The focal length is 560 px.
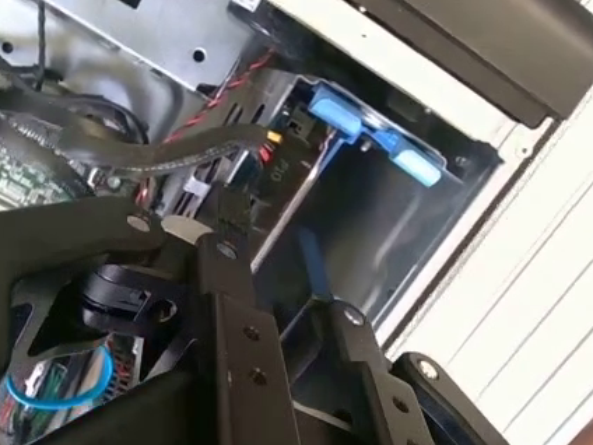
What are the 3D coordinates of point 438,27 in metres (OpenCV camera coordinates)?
(0.039, -0.054, 0.161)

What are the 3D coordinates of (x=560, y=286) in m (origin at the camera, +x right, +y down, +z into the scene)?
(0.180, 0.044, 0.397)

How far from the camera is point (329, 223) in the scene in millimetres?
279

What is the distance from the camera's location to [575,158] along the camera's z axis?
37.1 centimetres

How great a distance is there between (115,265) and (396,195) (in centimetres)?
16.0

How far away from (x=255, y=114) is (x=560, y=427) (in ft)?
1.248

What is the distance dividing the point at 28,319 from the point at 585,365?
43.5cm

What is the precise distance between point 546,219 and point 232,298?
329 mm

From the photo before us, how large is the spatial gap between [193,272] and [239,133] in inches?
2.69

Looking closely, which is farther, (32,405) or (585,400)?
(585,400)

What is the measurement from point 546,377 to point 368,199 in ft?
0.837

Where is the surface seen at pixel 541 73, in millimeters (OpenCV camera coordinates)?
(71, -43, 171)

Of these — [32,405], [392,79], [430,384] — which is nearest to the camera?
[430,384]

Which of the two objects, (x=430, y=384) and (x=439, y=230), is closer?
(x=430, y=384)

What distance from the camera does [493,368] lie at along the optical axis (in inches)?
16.11

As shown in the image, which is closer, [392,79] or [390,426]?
[390,426]

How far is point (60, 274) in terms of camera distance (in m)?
0.087

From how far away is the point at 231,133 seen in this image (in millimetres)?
169

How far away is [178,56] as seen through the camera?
0.216m

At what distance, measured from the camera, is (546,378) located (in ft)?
1.382

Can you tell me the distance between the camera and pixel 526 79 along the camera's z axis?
0.558ft

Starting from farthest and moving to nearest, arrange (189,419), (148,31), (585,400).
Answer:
(585,400) > (148,31) > (189,419)

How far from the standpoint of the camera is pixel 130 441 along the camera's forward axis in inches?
2.68
